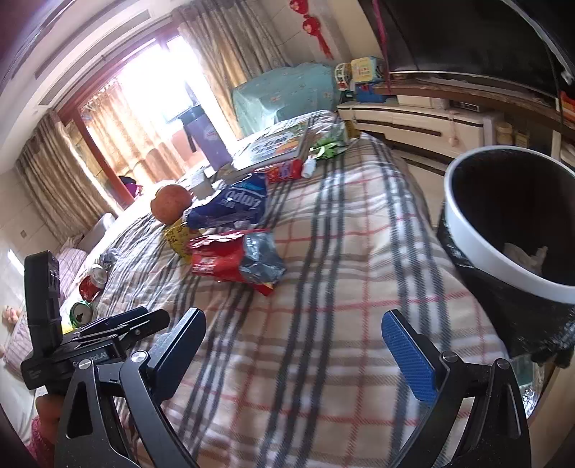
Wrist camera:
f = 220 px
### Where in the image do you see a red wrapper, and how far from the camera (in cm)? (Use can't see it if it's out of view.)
x=230, y=261, 15 cm

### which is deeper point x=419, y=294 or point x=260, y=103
Between point x=419, y=294 and point x=260, y=103, the greater distance from the camera belongs to point x=260, y=103.

